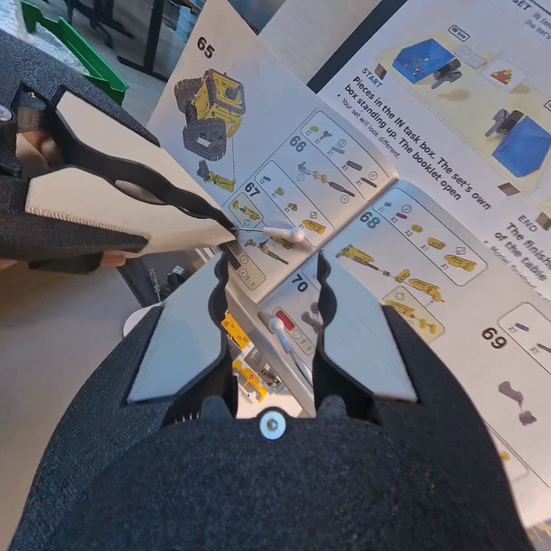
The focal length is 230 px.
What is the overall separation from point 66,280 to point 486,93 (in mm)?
402

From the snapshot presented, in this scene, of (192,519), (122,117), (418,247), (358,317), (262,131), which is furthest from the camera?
(262,131)

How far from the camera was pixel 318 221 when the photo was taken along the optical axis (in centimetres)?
15.1

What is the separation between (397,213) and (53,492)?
173 mm

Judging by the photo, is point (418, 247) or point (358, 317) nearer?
point (358, 317)

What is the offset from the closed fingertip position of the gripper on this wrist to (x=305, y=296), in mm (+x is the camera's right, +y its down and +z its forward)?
(21, 29, 6)

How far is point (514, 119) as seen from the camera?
0.429ft

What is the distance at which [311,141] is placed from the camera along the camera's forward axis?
0.495 ft

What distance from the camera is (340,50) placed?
0.521 ft

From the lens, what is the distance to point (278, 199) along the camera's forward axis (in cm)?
15.6

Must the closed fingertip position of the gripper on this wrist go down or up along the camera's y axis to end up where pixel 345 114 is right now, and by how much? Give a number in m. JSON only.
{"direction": "up", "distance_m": 0.094}

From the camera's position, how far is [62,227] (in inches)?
3.41

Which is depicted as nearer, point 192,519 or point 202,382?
point 192,519

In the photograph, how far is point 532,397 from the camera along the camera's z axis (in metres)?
0.121

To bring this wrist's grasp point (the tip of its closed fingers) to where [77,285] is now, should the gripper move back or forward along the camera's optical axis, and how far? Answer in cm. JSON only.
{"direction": "forward", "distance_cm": 11.6}

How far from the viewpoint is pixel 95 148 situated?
103mm

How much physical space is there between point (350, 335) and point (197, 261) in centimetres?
13.4

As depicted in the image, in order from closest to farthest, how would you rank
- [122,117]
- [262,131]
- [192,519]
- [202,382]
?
[192,519] → [202,382] → [122,117] → [262,131]

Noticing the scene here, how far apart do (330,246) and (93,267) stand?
0.133 metres

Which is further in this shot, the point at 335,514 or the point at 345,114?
the point at 345,114

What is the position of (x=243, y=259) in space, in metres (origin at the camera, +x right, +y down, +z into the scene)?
(-0.023, -0.011, 0.164)

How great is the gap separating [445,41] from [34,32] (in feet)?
2.126

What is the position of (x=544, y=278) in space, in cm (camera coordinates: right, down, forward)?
(14.4, 0.2, 12.4)

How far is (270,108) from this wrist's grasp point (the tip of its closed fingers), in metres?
0.106

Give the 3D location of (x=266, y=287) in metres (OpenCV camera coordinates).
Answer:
(-0.006, 0.008, 0.167)

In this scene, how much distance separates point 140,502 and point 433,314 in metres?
0.151

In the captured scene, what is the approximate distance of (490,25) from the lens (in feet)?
0.444
